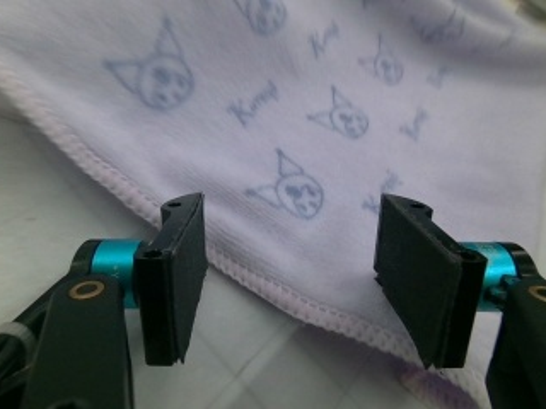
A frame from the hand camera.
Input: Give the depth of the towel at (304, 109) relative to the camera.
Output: 15.9 cm.
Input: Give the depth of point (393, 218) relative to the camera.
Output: 9.4 cm.
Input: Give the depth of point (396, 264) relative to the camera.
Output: 9.1 cm.
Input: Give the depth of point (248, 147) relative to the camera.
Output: 12.7 cm.
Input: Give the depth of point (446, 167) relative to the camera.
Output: 17.7 cm.
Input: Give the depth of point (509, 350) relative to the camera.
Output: 6.8 cm.
